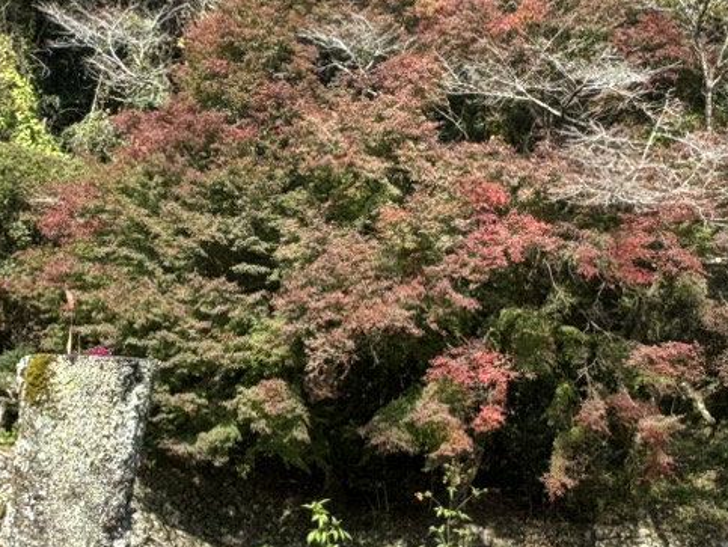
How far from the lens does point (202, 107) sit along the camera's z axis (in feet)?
55.0

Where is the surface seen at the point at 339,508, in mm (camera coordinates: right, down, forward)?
(-380, 3645, 18121)

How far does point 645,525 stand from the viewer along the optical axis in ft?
57.1

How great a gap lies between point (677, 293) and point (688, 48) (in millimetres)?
3863

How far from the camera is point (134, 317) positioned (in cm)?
1499

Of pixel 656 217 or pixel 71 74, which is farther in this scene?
pixel 71 74

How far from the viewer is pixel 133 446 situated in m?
3.52

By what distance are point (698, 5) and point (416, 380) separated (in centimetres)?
680

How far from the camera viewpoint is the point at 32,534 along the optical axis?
339 cm

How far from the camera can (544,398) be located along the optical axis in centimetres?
1787

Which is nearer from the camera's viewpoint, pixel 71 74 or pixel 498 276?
pixel 498 276

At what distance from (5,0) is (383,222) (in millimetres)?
10753

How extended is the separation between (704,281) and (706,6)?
4.24 m

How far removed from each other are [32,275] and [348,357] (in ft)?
16.4

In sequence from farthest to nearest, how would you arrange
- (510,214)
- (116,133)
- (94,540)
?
(116,133) → (510,214) → (94,540)

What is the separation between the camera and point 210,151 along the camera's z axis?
639 inches

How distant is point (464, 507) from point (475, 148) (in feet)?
17.0

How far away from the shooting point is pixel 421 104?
635 inches

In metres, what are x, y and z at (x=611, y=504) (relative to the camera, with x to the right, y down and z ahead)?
(3.57, 3.38, 17.46)

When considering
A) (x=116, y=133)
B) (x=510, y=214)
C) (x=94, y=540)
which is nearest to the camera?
(x=94, y=540)

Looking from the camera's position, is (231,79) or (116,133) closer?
(231,79)

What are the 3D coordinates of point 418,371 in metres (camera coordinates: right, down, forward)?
(0.73, 1.37, 16.50)

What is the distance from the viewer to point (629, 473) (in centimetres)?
1664
